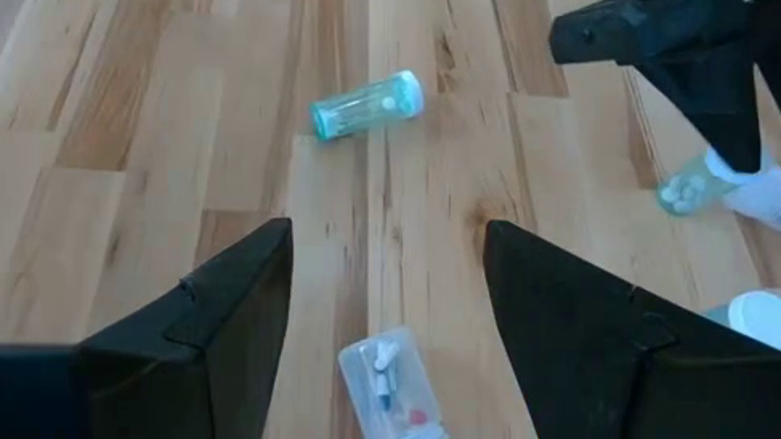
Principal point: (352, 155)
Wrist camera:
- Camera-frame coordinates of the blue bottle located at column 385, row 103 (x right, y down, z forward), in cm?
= (2.0, -3.0, 30.3)
